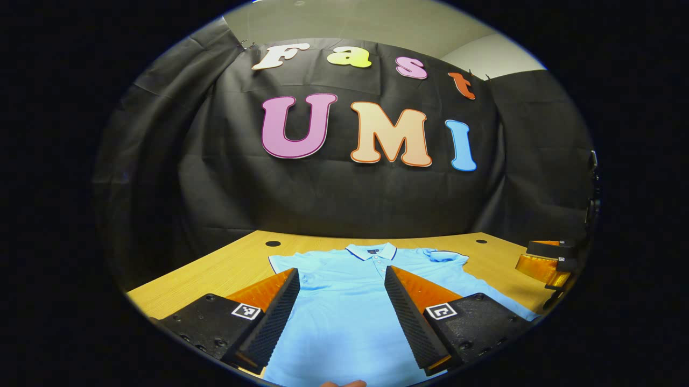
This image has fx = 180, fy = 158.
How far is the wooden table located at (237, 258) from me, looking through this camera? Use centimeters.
It's roughly 36.9 cm from the lens.
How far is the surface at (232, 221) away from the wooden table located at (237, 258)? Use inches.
Somewhere around 11.5 in.
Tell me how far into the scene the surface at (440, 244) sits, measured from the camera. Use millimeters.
It's roughly 537 mm from the lens.
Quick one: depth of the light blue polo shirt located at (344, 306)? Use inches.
About 9.3 in.
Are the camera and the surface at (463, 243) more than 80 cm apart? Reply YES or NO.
NO
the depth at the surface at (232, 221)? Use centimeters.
I'd say 59.4 cm.
